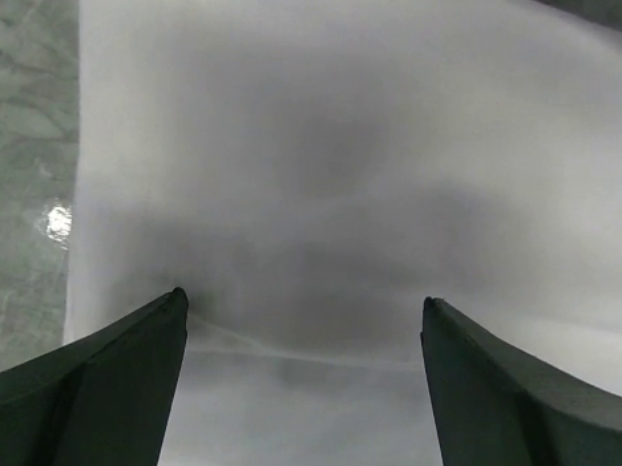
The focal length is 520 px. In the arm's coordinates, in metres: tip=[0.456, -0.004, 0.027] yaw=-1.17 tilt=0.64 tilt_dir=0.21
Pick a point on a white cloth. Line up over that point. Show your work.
White cloth: at (335, 132)
Where the gripper would land: (299, 292)
Error right in the picture ≈ 0.010 m
Error up in the picture ≈ 0.049 m
Picture right, in the arm's axes = (cos(yaw), sin(yaw)) = (cos(-1.17), sin(-1.17)) = (0.390, -0.921)
Picture up, in the arm's axes = (-sin(yaw), cos(yaw)) = (0.921, 0.390)
Move = error right * picture right + error up * picture up = 0.010 * (0.390, -0.921) + 0.049 * (0.921, 0.390) = (0.049, 0.010) m
New position = tip + move = (0.456, -0.004) + (0.049, 0.010) = (0.505, 0.006) m
Length of the move = sqrt(0.049^2 + 0.010^2) = 0.050 m
Already lined up (within 0.02 m)? 0.050 >= 0.02, so no
